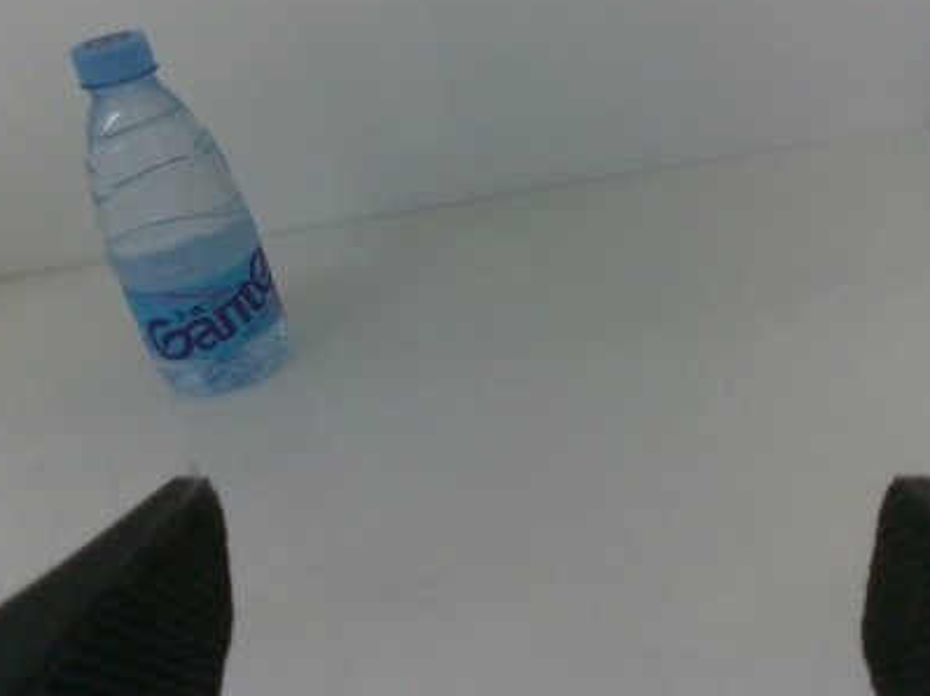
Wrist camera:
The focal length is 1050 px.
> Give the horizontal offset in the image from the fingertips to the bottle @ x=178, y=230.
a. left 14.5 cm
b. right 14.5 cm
a
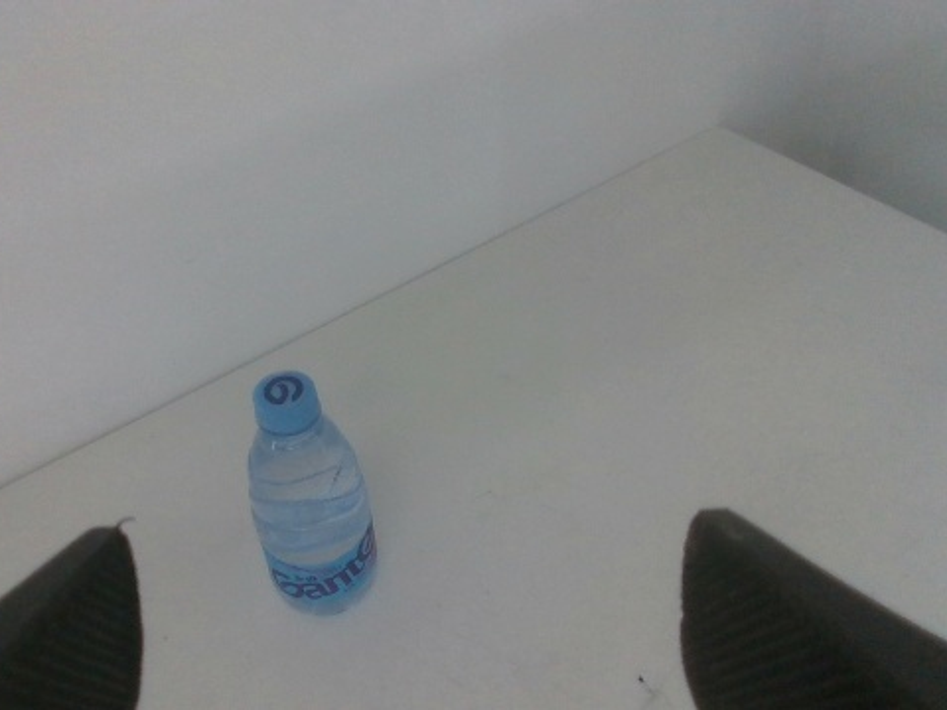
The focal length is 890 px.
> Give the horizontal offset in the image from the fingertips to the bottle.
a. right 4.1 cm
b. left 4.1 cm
b
